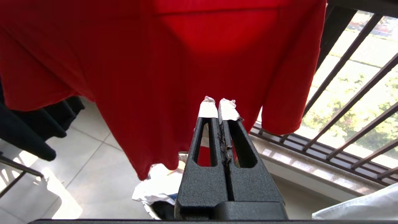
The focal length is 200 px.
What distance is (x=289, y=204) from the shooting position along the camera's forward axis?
1146 mm
